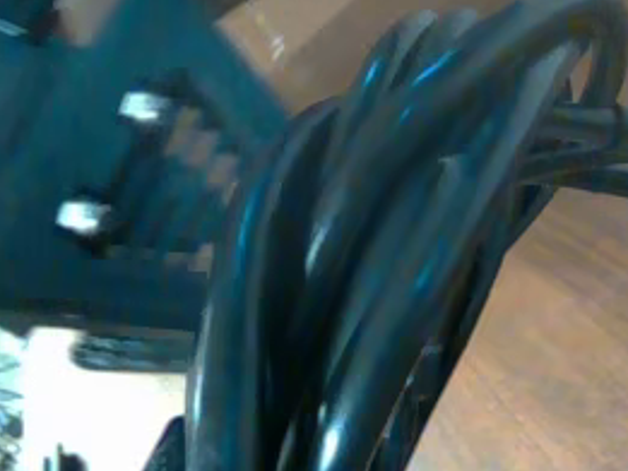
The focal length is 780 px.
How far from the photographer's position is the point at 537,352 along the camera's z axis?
0.371 metres

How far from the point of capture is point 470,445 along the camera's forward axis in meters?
0.359

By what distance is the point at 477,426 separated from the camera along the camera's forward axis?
364mm

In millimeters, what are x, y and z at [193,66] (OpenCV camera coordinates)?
(-22, -31, 139)

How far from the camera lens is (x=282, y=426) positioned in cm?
7.5

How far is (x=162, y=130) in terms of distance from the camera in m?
0.136

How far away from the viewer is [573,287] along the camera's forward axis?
0.383 metres

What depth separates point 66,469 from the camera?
547mm

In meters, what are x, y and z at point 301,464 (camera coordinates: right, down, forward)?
(-0.001, 0.021, 0.074)

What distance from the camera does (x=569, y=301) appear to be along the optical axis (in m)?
0.379

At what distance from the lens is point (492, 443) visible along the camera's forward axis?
0.354m

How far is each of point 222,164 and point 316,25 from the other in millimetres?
737

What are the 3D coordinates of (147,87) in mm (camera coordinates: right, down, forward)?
(-29, -26, 136)
